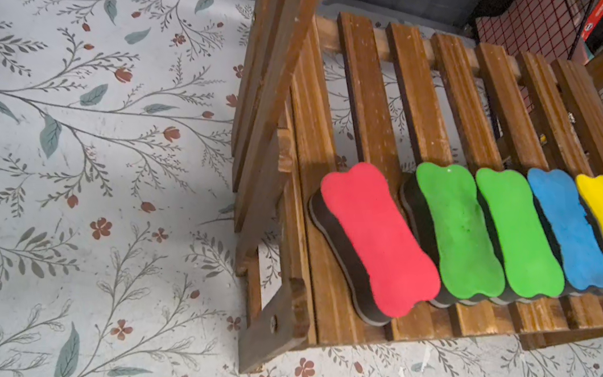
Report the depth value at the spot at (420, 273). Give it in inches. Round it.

7

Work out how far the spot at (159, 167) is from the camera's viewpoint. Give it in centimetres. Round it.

35

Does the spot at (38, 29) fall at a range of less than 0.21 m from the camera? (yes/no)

no

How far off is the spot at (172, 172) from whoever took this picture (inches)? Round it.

14

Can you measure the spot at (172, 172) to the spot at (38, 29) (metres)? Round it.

0.18

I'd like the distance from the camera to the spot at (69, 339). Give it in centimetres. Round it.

26

